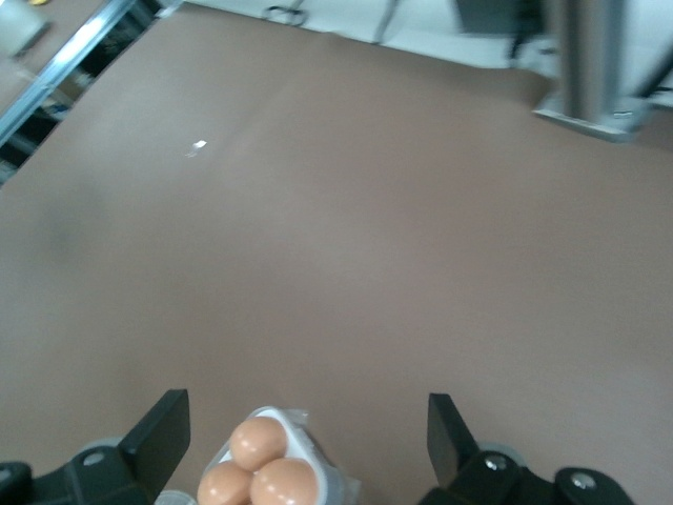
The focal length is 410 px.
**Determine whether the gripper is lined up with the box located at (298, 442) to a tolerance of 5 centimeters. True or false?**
False.

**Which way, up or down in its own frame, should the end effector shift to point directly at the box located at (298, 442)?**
Down.

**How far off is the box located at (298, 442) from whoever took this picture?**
Approximately 32.6 centimeters.

